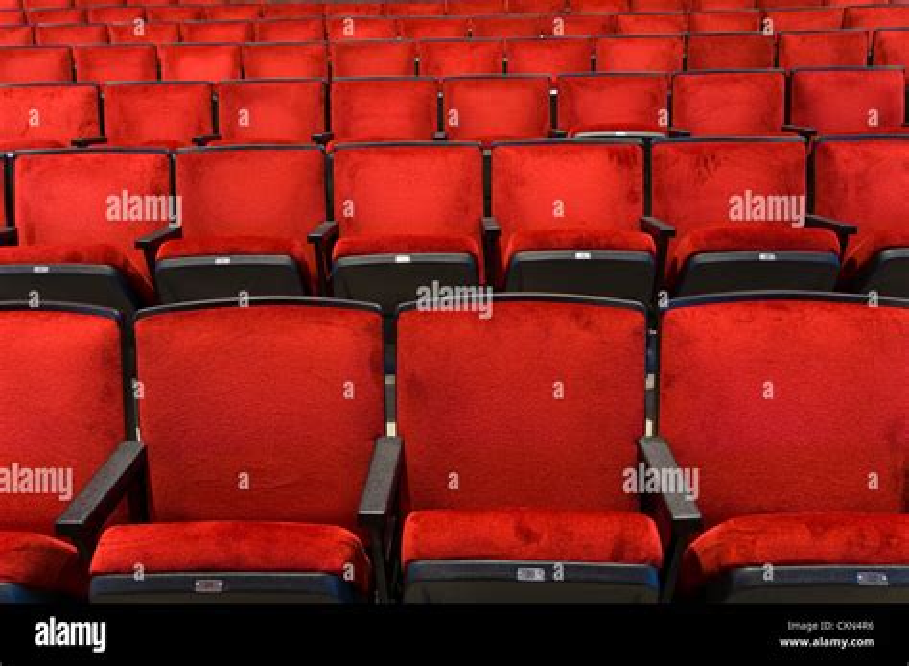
(1) Could you tell me how long the red seat cushion seen at (233,549) is in the real world?
Solution: It's 0.47 m long.
